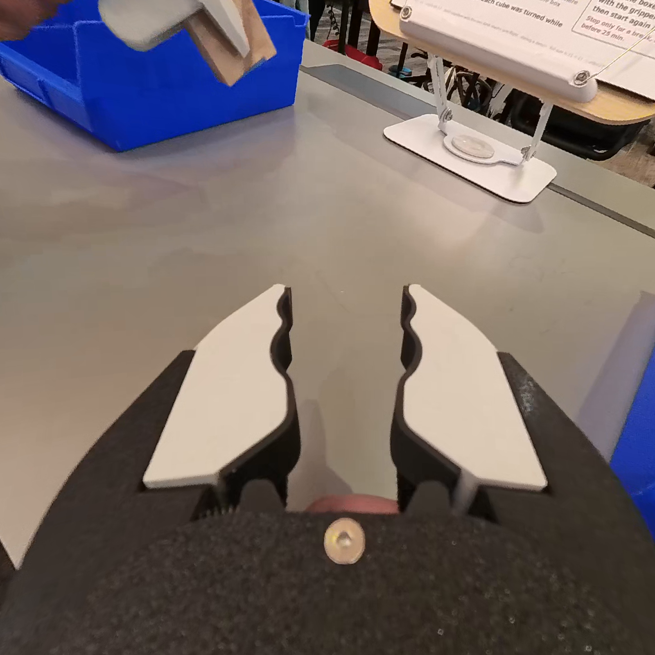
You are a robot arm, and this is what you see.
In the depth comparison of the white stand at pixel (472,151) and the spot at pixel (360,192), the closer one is the spot at pixel (360,192).
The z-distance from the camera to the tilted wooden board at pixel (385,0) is 0.351 meters.
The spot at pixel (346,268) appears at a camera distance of 0.271 meters.
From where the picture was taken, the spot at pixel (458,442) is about 0.067 meters away.
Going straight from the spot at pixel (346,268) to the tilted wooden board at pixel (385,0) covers 0.334 meters.
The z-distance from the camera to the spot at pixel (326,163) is 0.379 meters.
